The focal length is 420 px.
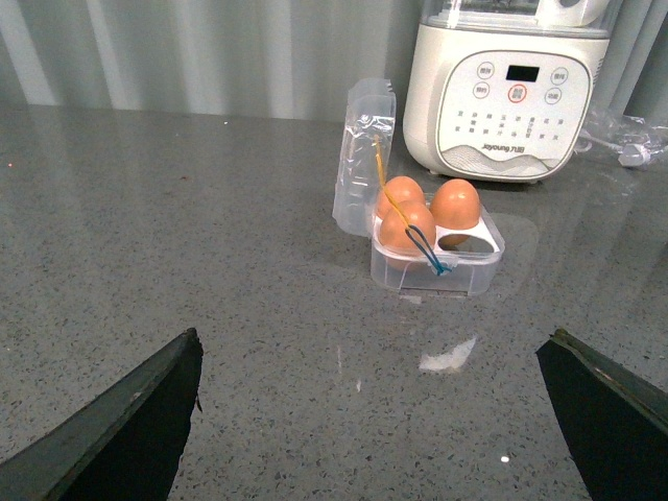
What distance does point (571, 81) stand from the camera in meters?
0.418

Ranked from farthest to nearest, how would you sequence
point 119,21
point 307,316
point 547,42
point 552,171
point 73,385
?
point 119,21
point 552,171
point 547,42
point 307,316
point 73,385

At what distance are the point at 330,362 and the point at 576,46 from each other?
0.398m

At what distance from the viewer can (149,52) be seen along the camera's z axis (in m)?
0.692

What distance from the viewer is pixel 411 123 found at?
1.675ft

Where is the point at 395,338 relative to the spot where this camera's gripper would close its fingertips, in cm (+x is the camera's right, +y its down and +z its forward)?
(3.1, 3.2, 17.2)

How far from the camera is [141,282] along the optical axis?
314 millimetres

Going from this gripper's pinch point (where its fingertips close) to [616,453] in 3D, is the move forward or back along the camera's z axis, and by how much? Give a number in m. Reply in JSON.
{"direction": "back", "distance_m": 0.024}

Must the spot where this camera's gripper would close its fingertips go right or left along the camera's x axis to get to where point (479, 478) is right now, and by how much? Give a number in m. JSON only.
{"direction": "right", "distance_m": 0.060}

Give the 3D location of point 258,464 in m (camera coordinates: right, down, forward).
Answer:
(-0.036, 0.099, 0.197)

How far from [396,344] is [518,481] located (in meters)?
0.101

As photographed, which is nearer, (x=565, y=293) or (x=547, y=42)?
(x=565, y=293)

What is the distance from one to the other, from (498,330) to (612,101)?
23.46 inches

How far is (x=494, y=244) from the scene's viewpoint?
0.313 m

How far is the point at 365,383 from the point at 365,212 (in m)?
0.126

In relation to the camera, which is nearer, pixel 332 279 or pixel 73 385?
pixel 73 385

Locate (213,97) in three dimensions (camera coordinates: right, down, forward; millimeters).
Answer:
(-210, -279, 726)

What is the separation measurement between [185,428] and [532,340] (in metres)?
0.251

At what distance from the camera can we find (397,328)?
0.927 feet

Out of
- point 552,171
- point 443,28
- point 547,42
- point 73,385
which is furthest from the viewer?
point 552,171

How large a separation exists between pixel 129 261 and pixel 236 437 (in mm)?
194

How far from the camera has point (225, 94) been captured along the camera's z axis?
2.373 feet

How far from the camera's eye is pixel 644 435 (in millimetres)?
72

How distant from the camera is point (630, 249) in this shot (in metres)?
0.394

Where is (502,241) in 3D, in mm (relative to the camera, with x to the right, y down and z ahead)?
(128, -12, 314)

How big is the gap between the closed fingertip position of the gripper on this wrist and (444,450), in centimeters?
13.8
